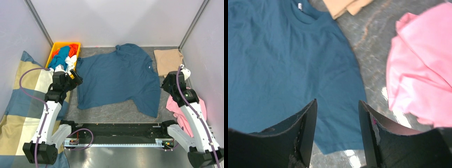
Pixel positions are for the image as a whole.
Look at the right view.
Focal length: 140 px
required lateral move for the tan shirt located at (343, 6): right
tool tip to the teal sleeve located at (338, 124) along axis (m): 0.073
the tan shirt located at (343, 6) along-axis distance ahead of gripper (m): 0.277
